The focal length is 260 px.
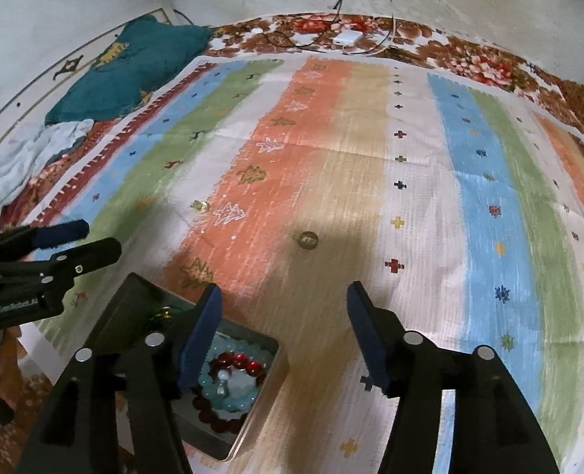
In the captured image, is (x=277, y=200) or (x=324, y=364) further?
(x=277, y=200)

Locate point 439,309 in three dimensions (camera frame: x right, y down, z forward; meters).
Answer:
(0.137, 0.069, 0.208)

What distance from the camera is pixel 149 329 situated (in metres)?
0.210

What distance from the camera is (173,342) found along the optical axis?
7.6 centimetres

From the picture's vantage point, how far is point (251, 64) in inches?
23.75

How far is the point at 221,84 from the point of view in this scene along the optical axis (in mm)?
543

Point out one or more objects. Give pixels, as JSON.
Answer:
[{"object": "gold ring", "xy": [308, 241]}]

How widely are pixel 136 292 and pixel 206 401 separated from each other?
11.1cm

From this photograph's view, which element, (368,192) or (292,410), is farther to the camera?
(368,192)

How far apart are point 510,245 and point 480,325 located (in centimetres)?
12.2

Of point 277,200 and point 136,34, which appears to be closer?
point 277,200

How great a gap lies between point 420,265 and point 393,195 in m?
0.096

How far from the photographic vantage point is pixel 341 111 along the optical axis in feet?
1.367

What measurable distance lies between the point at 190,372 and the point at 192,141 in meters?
0.416

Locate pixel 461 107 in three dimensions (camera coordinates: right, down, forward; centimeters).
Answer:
(36.3, -27.1, 41.6)

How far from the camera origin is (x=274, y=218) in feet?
0.962

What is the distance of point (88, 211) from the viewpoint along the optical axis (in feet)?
1.096

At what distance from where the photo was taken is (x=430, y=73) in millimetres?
512
